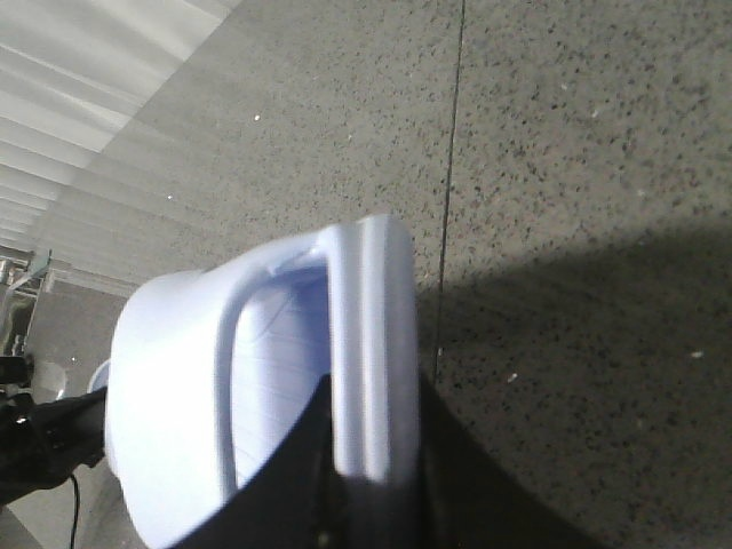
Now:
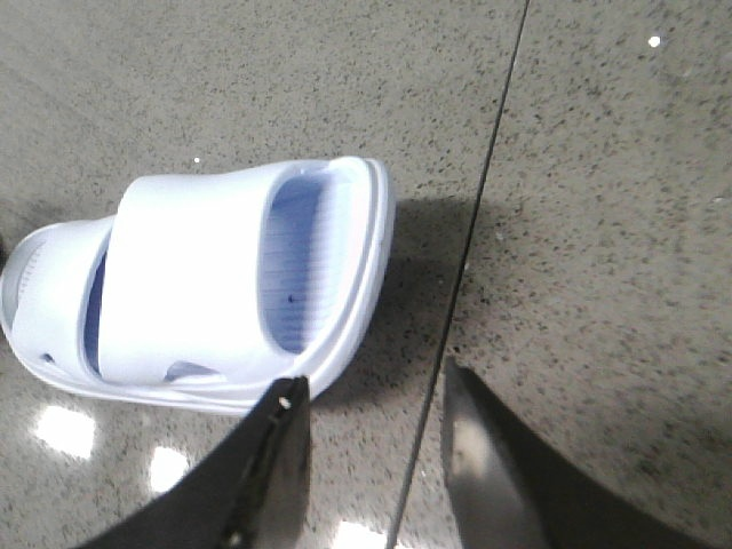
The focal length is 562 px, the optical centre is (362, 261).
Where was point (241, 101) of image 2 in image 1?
[267, 224]
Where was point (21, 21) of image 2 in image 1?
[129, 189]
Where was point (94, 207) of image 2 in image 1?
hidden
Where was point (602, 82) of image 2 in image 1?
[525, 138]
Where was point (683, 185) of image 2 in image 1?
[607, 231]
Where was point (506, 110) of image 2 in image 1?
[452, 186]
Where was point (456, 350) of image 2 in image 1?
hidden
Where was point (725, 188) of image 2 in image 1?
[645, 226]
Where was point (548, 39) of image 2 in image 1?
[477, 106]
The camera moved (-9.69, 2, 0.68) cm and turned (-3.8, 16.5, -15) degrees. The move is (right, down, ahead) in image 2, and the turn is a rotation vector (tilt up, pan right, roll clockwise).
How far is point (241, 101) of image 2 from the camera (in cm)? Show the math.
In image 1: (267, 224)
Lens distortion: small
Corrected for the turn = (267, 224) rotated by (3.8, -16.5, 15) degrees = (107, 133)
Shift in x = 107 - 241 = -134 px
Pixels from centre = 107 - 362 = -255 px
Depth = (focal length * move right - pixels from centre * move ahead) / shift = (562 * (-9.69) - (-255) * 0.68) / (-134) = (-5445.78 - (-173.4)) / (-134) = -5272.38 / (-134) = 39.3 cm
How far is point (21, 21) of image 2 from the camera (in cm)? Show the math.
In image 1: (129, 189)
Lens distortion: small
Corrected for the turn = (129, 189) rotated by (3.8, -16.5, 15) degrees = (-57, 40)
Shift in x = -57 - 21 = -78 px
Pixels from centre = -57 - 362 = -419 px
Depth = (focal length * move right - pixels from centre * move ahead) / shift = (562 * (-9.69) - (-419) * 0.68) / (-78) = (-5445.78 - (-284.92)) / (-78) = -5160.86 / (-78) = 66.2 cm
